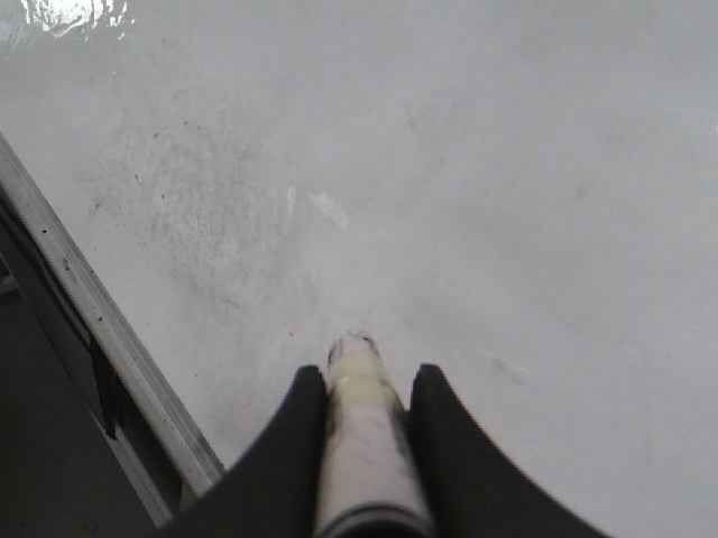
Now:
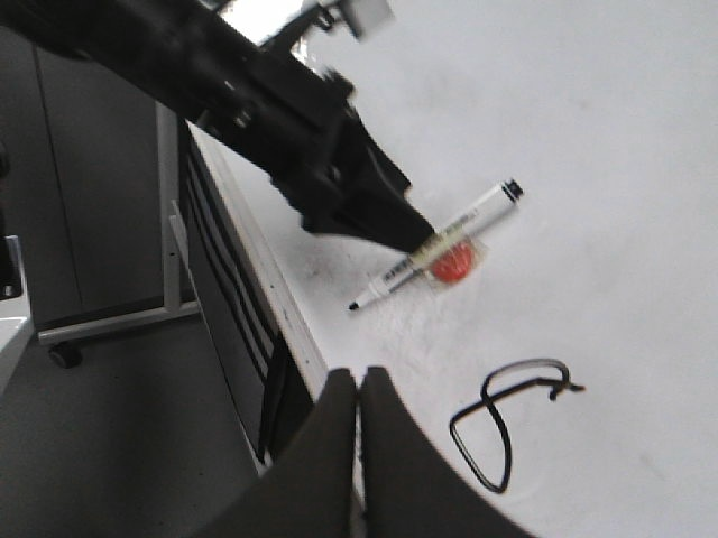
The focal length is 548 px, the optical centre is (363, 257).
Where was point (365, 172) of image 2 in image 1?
moved
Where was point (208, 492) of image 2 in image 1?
[75, 478]
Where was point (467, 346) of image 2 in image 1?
[290, 265]
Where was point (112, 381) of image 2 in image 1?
out of view
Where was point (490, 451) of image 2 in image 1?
hidden
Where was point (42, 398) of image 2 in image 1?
out of view
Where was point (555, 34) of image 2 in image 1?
out of view
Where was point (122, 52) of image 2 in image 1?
moved
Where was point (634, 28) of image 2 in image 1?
out of view
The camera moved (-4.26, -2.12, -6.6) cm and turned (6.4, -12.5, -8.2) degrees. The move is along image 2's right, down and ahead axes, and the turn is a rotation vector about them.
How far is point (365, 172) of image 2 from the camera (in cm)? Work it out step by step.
Same point in image 1: it moved, so can't triangulate
Depth ≈ 27.0 cm
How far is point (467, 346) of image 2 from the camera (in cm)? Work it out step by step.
Same point in image 1: (290, 265)
Lens distortion: small
Without the rotation = (290, 265) rotated by (-6.4, 12.5, 8.2) degrees = (405, 324)
Disparity in x = 405 − 467 = -62 px
Pixels from centre = 405 − 363 = 42 px
Depth = (focal length × move right − pixels from centre × move ahead) ÷ disparity = (548 × (-4.26) − 42 × (-6.6)) ÷ (-62) = (-2334.48 − (-277.2)) ÷ (-62) = -2057.28 ÷ (-62) = 33.2 cm
